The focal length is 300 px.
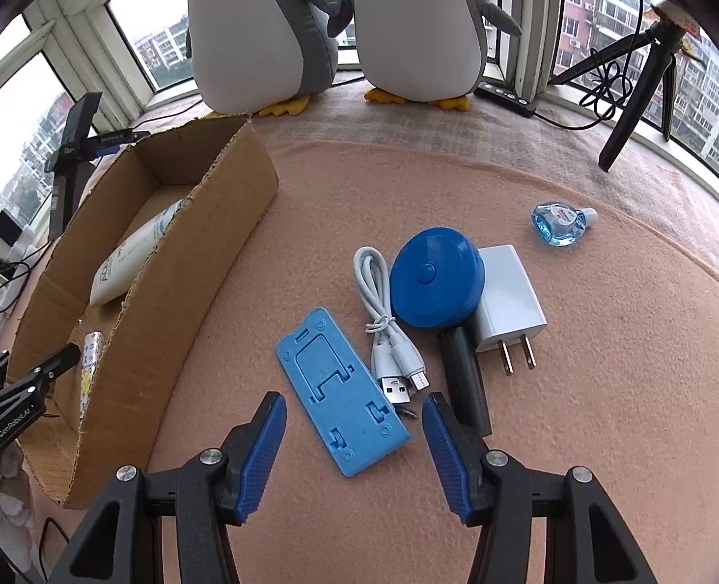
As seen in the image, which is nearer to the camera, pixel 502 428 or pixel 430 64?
pixel 502 428

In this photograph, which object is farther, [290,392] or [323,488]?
[290,392]

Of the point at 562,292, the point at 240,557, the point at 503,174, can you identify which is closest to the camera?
the point at 240,557

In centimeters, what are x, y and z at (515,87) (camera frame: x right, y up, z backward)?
(17.7, 23.8, -25.4)

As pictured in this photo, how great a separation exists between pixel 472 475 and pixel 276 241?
0.561 feet

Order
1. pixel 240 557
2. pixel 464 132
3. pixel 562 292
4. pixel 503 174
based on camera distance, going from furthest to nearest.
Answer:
pixel 464 132
pixel 503 174
pixel 562 292
pixel 240 557

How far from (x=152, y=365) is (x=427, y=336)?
0.144 metres

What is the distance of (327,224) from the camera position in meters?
0.191

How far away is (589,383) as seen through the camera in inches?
4.82

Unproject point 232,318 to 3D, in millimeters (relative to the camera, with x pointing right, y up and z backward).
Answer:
(-76, -15, -169)

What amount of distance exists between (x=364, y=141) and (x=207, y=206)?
0.149 m

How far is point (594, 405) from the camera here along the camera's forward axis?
0.382ft

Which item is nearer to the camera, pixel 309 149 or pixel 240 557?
pixel 240 557

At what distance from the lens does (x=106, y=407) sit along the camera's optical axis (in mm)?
96

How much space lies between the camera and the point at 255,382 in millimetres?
149

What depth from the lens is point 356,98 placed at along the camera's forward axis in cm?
27.9

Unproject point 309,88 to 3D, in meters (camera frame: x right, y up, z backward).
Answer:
(-0.051, 0.218, -0.268)

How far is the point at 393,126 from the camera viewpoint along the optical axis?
241 millimetres

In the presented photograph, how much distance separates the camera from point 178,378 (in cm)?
15.5

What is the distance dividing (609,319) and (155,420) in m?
0.275

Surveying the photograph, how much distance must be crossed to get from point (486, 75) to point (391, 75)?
12.9 centimetres

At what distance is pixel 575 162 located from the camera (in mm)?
203
